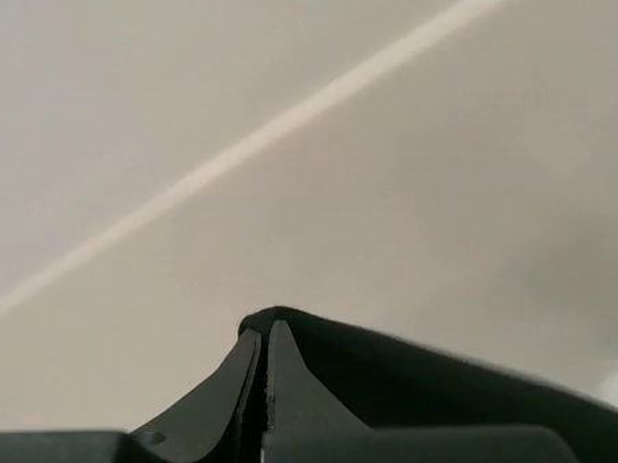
How far is it from point (535, 335) over to point (441, 233) in centimetres? Answer in JSON. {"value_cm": 17.0}
Report the depth value at point (185, 353). (Unit: centimetres) Answer in JSON. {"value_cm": 63.8}
Can you estimate how far point (365, 38) is from point (564, 282) in centimetres? Answer in JSON. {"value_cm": 32.5}
